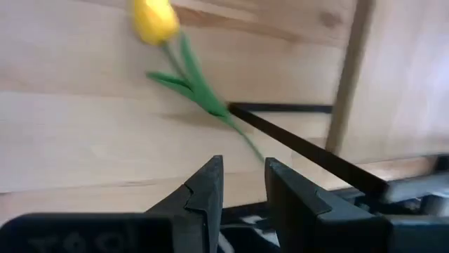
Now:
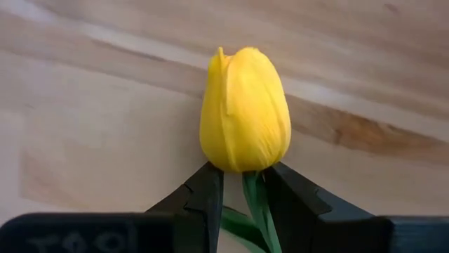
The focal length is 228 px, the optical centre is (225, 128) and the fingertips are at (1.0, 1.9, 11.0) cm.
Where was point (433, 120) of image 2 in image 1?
[217, 6]
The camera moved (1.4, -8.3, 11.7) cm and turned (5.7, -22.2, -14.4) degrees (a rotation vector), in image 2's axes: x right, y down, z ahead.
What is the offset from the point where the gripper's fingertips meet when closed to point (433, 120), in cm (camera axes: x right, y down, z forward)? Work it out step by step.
Match in image 1: (217, 6)
Lens distortion: small
Without the rotation = (217, 6) rotated by (-5.7, 22.2, 14.4) degrees = (336, 38)
Parallax in x = 336 - 433 = -97 px
Pixels from centre = 336 - 225 = 111 px
Depth = (focal length · move right - pixels from centre · move ahead) / parallax = (228 · 1.4 - 111 · 11.7) / (-97) = (319.2 - 1298.7) / (-97) = -979.5 / (-97) = 10.1 cm
Right of the camera = (x - centre x) · depth / focal length = (433 - 225) · 10.1 / 228 = 9.2 cm
Down from the camera = (y - centre y) · depth / focal length = (120 - 128) · 10.1 / 228 = -0.4 cm
Offset = (right, down, depth) - fingertips = (9.2, -0.4, 10.1) - (1.0, 1.9, 11.0) = (8.2, -2.3, -0.9) cm
If I closed now, would that point be between the fingertips? no
